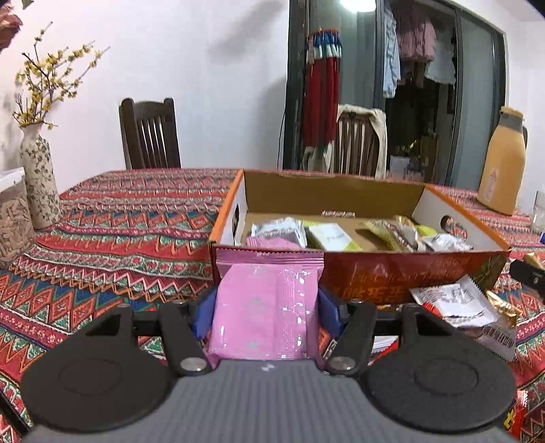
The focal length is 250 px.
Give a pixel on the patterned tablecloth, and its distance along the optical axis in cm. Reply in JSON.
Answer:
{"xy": [112, 232], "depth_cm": 33.1}

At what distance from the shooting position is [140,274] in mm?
251

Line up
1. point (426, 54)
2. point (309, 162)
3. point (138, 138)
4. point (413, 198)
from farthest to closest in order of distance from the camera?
1. point (426, 54)
2. point (309, 162)
3. point (138, 138)
4. point (413, 198)

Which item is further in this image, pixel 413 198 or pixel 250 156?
pixel 250 156

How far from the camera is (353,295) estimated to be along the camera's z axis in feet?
0.674

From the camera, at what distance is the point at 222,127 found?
1.767 metres

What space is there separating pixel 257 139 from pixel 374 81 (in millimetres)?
1086

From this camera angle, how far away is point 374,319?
0.282ft

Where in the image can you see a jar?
(12, 218)

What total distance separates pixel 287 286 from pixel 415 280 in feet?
0.439

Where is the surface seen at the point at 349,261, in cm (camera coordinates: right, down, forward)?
(6.1, 2.6, 18.6)

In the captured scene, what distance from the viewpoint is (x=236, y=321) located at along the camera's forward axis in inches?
4.70

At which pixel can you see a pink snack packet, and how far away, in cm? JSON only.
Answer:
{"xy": [269, 307], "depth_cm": 12.8}

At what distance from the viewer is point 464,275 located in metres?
0.198

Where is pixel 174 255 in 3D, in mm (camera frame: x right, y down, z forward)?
(-113, 34, 291)

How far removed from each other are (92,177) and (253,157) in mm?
1400

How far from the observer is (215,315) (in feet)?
0.397

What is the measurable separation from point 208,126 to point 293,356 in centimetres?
188.8

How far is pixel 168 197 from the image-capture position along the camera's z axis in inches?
18.31

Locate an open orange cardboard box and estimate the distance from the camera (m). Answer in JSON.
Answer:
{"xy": [402, 276], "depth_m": 0.195}

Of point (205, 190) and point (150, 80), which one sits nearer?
point (205, 190)
